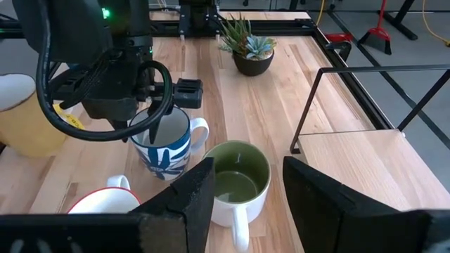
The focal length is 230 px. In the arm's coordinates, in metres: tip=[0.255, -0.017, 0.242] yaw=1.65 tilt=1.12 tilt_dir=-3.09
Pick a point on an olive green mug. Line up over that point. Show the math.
Olive green mug: at (235, 175)
Where the gripper would land: below the picture
Gap right in the picture ≈ 0.011 m
Gap up in the picture ≈ 0.143 m
Picture right, in the arm's axes = (cos(yaw), sin(yaw)) = (cos(1.65), sin(1.65)) = (-0.079, 0.997)
Picture up, in the arm's axes = (-sin(yaw), cos(yaw)) = (-0.997, -0.079)
Move = gap right * picture right + gap up * picture up = 0.011 * (-0.079, 0.997) + 0.143 * (-0.997, -0.079) = (-0.143, 0.000) m
Target = tip + move = (0.255, -0.017) + (-0.143, 0.000) = (0.112, -0.017) m
Length of the move = sqrt((-0.143)^2 + 0.000^2) = 0.143 m
Lined up before moving (within 0.02 m)? 0.143 >= 0.02, so no
